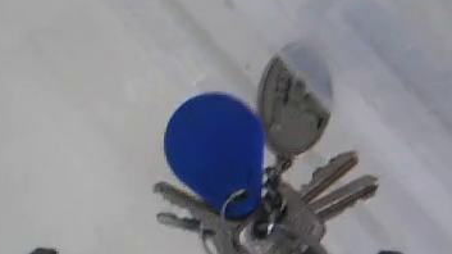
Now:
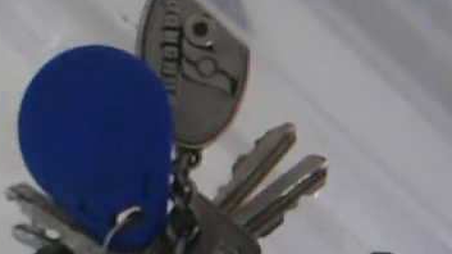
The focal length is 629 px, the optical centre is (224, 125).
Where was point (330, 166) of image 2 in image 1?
[380, 185]
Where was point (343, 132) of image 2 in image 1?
[392, 163]
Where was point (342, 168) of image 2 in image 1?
[388, 188]
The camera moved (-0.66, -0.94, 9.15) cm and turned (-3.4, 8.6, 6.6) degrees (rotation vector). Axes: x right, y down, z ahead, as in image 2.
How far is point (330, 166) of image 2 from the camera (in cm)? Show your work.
Match in image 1: (380, 185)
Lens distortion: small
Corrected for the turn = (380, 185) rotated by (3.4, -8.6, -6.6) degrees = (286, 134)
Disparity in x = 286 − 330 = -44 px
Pixels from centre = 286 − 224 = 62 px
Depth = (focal length × move right − pixels from centre × move ahead) ÷ disparity = (629 × (-0.66) − 62 × 9.15) ÷ (-44) = (-415.14 − 567.3) ÷ (-44) = -982.44 ÷ (-44) = 22.3 cm
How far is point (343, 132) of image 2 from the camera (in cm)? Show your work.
Match in image 1: (392, 163)
Lens distortion: small
Corrected for the turn = (392, 163) rotated by (3.4, -8.6, -6.6) degrees = (295, 111)
Disparity in x = 295 − 343 = -48 px
Pixels from centre = 295 − 224 = 71 px
Depth = (focal length × move right − pixels from centre × move ahead) ÷ disparity = (629 × (-0.66) − 71 × 9.15) ÷ (-48) = (-415.14 − 649.65) ÷ (-48) = -1064.79 ÷ (-48) = 22.2 cm
